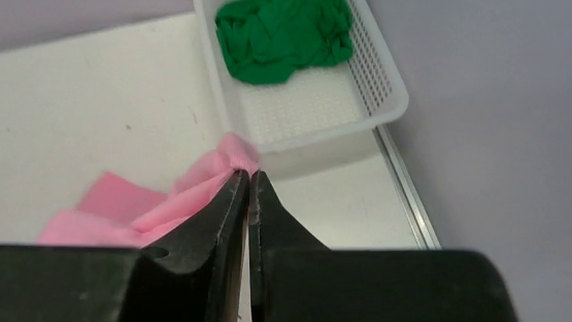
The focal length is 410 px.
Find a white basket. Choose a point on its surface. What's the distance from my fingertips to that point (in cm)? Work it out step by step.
Where the fingertips would meet: pixel (249, 181), depth ≈ 14.9 cm
White basket: pixel (359, 94), depth ≈ 67.4 cm
Ahead = object depth - fingertip depth = 67.4 - 14.9 = 52.5 cm
Right of the fingertips ≈ 16.1 cm
Down from the fingertips ≈ -8.6 cm
Straight-line distance = sqrt(ahead^2 + right^2 + down^2) = sqrt(52.5^2 + 16.1^2 + (-8.6)^2) = 55.6 cm
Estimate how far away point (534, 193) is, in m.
0.401
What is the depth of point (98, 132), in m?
0.672
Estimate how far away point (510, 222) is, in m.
0.446
